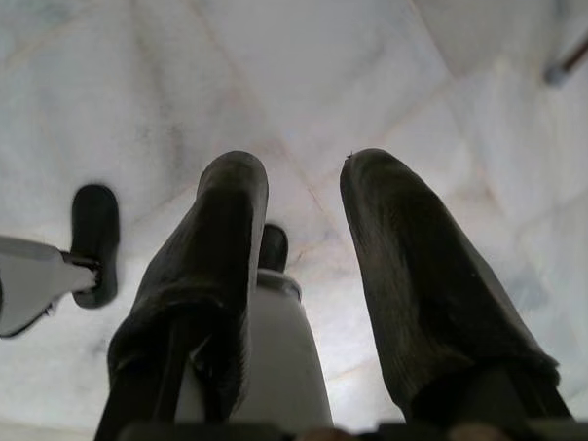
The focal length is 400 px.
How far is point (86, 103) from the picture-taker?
1.920 ft

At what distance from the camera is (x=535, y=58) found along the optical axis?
629 mm

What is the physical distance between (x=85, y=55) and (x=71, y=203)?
0.229 meters

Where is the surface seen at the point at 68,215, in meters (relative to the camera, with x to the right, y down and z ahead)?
(-0.356, -0.008, 0.608)

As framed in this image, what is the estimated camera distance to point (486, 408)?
0.064m

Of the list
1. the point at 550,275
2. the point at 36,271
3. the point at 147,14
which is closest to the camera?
the point at 36,271

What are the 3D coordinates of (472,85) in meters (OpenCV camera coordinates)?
(0.291, -0.221, 0.629)

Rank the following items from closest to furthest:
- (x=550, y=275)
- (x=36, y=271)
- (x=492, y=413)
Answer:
(x=492, y=413), (x=36, y=271), (x=550, y=275)

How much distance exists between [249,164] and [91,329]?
2.170 feet

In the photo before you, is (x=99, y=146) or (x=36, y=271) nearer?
(x=36, y=271)

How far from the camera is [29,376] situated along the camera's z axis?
640 mm

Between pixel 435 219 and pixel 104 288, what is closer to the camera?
pixel 435 219

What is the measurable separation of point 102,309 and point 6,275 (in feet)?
1.081

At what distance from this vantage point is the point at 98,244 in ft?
1.940

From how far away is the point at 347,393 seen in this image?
683mm

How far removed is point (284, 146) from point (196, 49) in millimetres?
200

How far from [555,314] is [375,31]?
0.584m

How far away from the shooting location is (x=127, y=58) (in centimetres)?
58.1

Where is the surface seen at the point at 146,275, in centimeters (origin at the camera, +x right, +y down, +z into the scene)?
(-2.7, 1.0, 7.1)

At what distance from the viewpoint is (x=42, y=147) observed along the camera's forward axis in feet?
1.934

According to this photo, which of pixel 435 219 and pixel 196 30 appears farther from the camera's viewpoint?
pixel 196 30

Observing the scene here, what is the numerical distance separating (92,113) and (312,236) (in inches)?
15.46

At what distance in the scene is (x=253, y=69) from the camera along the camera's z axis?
597mm
